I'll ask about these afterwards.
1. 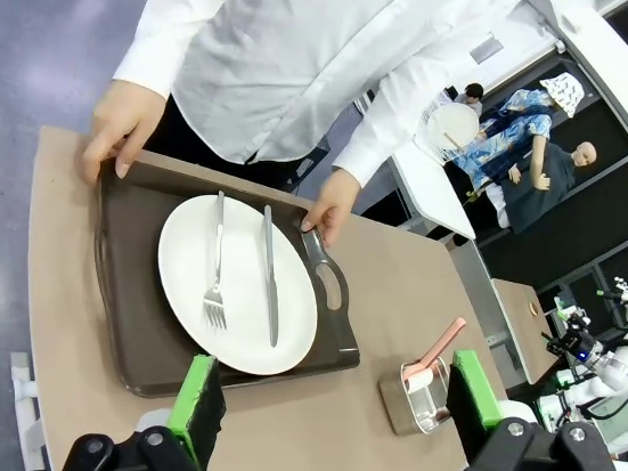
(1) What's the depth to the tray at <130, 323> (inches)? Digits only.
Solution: 15.8
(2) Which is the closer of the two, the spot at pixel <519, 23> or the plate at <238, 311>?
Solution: plate at <238, 311>
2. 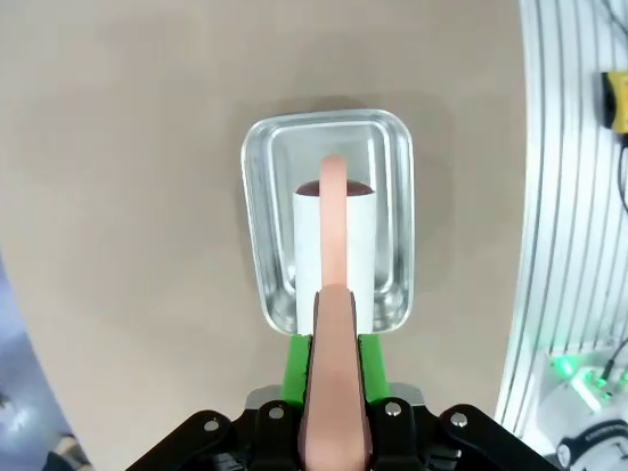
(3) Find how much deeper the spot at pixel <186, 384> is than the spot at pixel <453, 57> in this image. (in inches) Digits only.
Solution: 5.0
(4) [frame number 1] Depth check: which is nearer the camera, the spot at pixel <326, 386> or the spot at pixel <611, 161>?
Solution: spot at pixel <326, 386>
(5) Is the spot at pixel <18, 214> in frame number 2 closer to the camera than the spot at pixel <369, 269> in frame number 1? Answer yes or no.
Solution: Yes
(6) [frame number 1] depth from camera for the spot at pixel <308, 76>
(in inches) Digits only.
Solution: 23.6
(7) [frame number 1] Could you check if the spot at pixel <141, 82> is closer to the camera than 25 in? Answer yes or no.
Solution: Yes
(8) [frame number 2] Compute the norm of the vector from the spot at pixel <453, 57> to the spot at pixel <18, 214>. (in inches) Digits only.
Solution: 19.0
